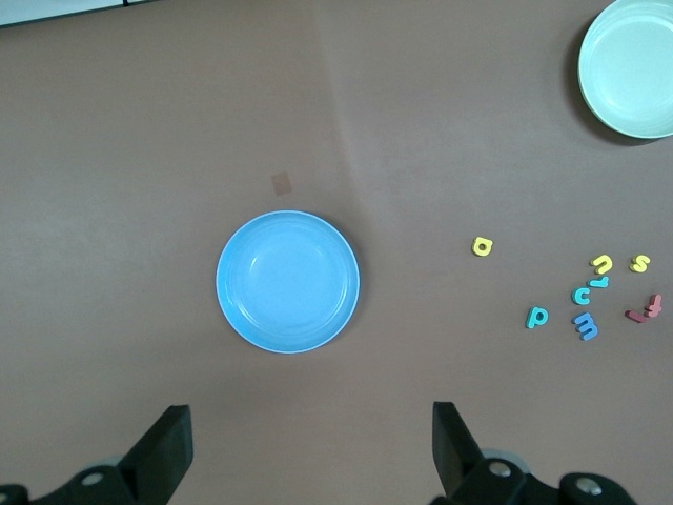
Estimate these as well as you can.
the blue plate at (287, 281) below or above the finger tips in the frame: above
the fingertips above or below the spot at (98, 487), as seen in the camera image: above
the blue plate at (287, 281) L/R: left
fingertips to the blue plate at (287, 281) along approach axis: 16 inches
